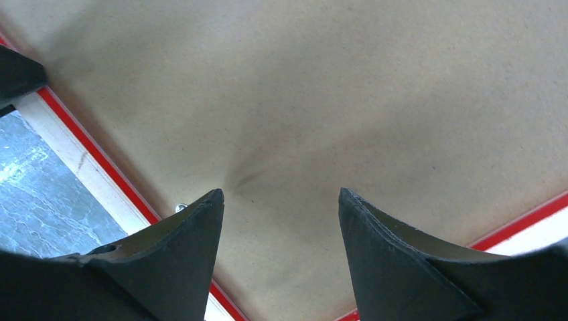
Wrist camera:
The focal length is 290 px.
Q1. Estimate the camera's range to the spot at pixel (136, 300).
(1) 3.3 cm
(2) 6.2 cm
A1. (2) 6.2 cm

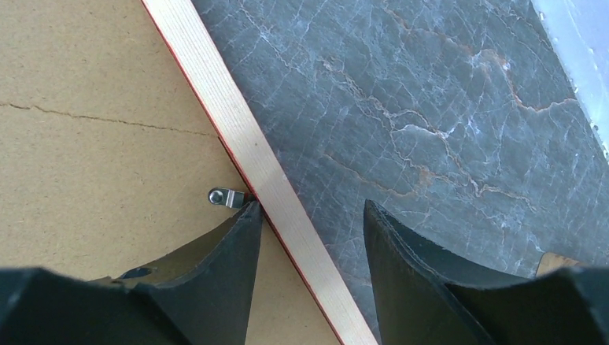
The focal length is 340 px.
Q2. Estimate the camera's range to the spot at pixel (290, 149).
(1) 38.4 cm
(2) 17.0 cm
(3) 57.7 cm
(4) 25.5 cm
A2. (2) 17.0 cm

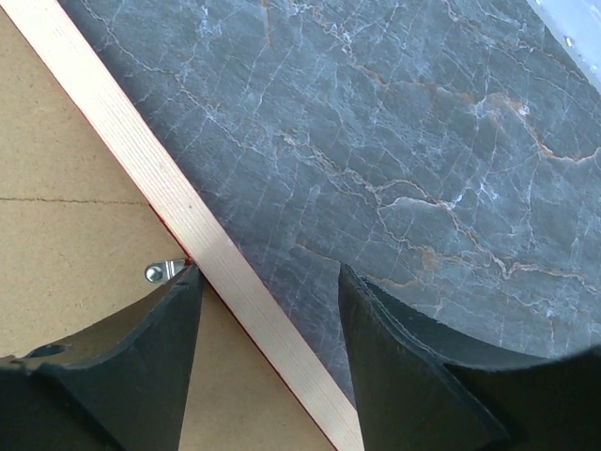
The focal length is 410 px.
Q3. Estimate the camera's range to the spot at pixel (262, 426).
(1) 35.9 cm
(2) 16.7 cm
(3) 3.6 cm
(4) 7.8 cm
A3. (2) 16.7 cm

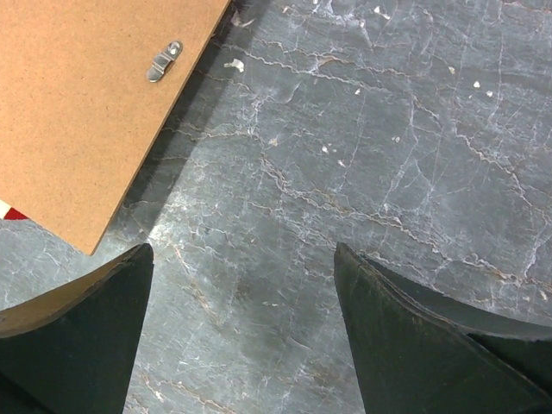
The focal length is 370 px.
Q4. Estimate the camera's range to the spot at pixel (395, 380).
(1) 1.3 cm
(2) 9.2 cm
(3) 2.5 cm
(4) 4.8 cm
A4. (2) 9.2 cm

